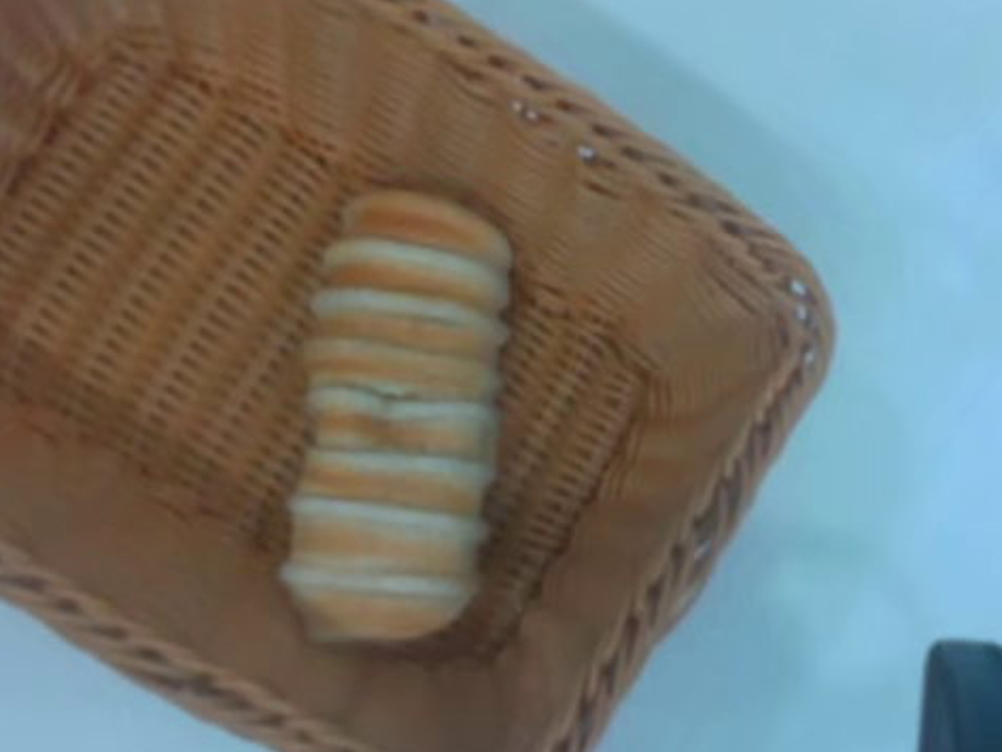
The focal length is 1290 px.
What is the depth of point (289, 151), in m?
0.448
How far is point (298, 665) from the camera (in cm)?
38.8
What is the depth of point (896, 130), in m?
0.488
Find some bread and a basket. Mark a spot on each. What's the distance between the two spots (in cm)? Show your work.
Bread: pixel (410, 330), depth ≈ 40.0 cm
Basket: pixel (198, 69), depth ≈ 44.3 cm
Gap in the image plane ≈ 12.1 cm
Depth gap = 44.3 − 40.0 = 4.3 cm
Distance = √(gap in the image plane² + depth gap²) = √(12.1² + 4.3²) = 12.8 cm
